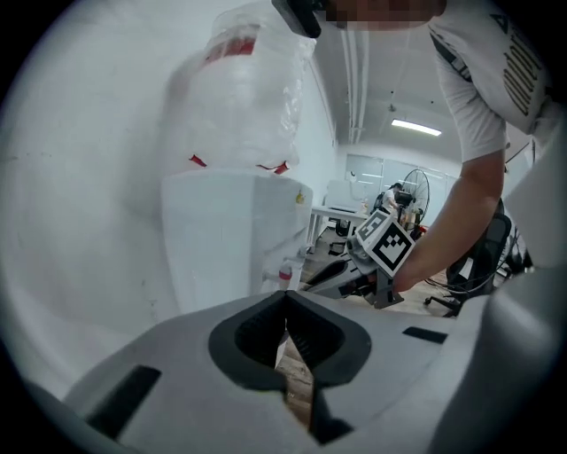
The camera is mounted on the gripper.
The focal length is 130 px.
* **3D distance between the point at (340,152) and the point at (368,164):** 0.80 meters.
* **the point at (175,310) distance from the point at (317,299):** 0.41 meters.
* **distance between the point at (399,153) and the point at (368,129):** 1.02 meters.
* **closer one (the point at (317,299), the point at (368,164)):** The point at (317,299).
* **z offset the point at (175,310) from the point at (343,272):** 0.06 meters.
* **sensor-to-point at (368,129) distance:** 2.67 meters.
